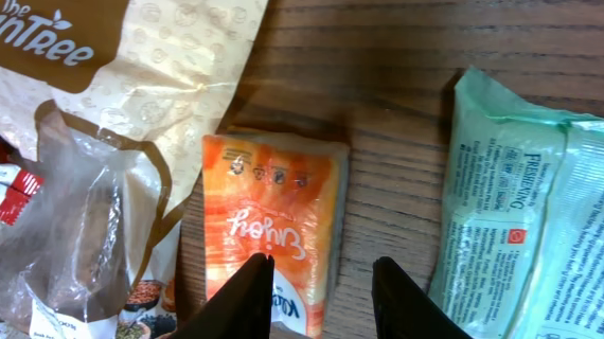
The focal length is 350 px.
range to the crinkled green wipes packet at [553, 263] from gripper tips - 7.3 centimetres.
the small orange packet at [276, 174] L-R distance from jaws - Left: 1.7 centimetres.
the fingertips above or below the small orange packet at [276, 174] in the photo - Below.
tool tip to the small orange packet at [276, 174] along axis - 3.1 centimetres.
